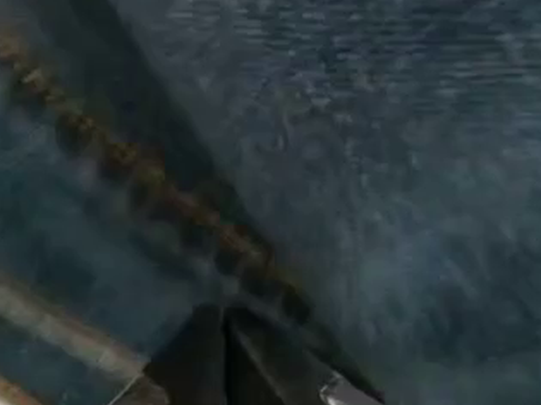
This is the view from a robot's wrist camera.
Depth order question: does pixel (213,23) come after pixel (378,374) going away from the camera? Return a boolean. Answer: False
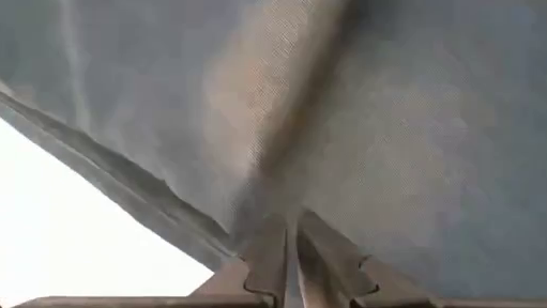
Depth order question: does pixel (249,255) come after pixel (118,221) going away from the camera? Return a boolean. Answer: False
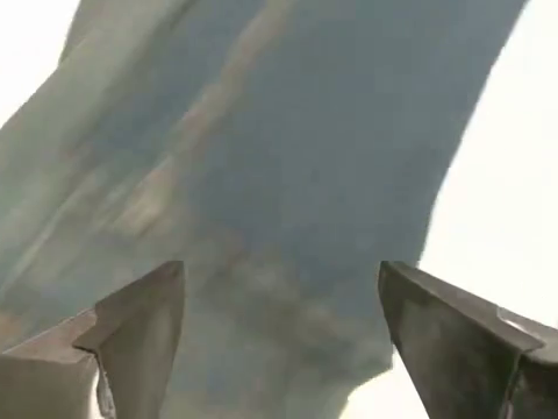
Depth order question: does pixel (72,322) come after pixel (555,147) going away from the camera? Return a boolean. Answer: False
